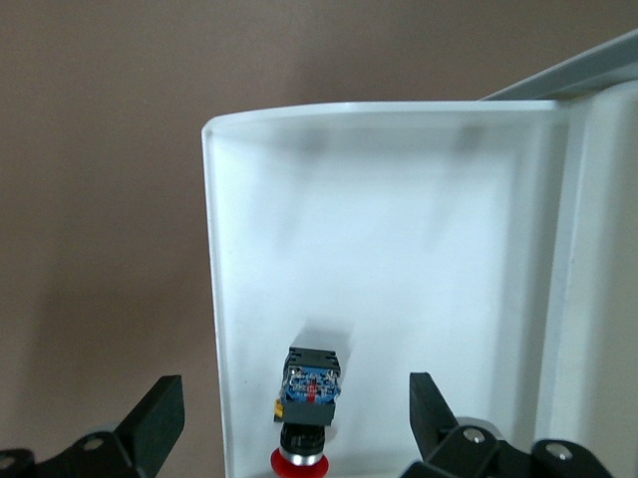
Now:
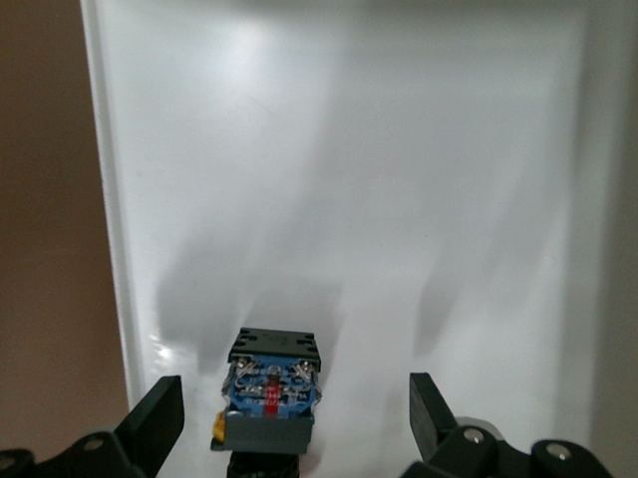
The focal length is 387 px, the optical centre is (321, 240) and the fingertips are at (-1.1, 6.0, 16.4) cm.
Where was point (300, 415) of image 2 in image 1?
[327, 403]
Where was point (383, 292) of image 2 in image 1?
[381, 327]
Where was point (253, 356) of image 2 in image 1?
[301, 367]
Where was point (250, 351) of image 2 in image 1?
[299, 364]
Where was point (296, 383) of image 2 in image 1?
[326, 383]
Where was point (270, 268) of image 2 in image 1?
[309, 311]
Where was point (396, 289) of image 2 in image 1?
[390, 325]
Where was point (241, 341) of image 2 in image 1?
[292, 357]
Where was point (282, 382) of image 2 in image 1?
[318, 383]
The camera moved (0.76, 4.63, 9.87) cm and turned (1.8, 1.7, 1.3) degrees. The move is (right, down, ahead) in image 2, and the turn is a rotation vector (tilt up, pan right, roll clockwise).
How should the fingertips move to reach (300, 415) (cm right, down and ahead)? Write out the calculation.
Match in image 1: (327, 403)
Lens distortion: small, but the parallax is too slight for a reliable depth
Depth ≈ 14.8 cm
Right of the camera = (x - centre x) * depth / focal length = (300 - 321) * 14.8 / 387 = -0.8 cm
Down from the camera = (y - centre y) * depth / focal length = (415 - 240) * 14.8 / 387 = 6.7 cm
Offset = (right, down, depth) - fingertips = (-0.8, 6.7, 14.8) - (-1.1, 6.0, 16.4) = (0.3, 0.7, -1.6) cm
Between the fingers? yes
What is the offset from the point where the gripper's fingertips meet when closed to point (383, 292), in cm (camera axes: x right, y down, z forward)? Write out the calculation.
Match in image 1: (381, 327)
Lens distortion: small
Without the rotation = (381, 327) rotated by (-1.8, -1.7, -1.3) degrees = (372, 338)
Disparity in y = 338 - 292 = 46 px
Pixels from centre = 338 - 240 = 98 px
Depth = (focal length * move down - pixels from centre * move ahead) / disparity = (387 * 4.63 - 98 * 9.87) / 46 = (1791.81 - 967.26) / 46 = 824.55 / 46 = 17.9 cm
Right of the camera = (x - centre x) * depth / focal length = (383 - 321) * 17.9 / 387 = 2.9 cm
Down from the camera = (y - centre y) * depth / focal length = (292 - 240) * 17.9 / 387 = 2.4 cm
Offset = (right, down, depth) - fingertips = (2.9, 2.4, 17.9) - (-1.1, 6.0, 16.4) = (4.0, -3.6, 1.5) cm
Between the fingers? no
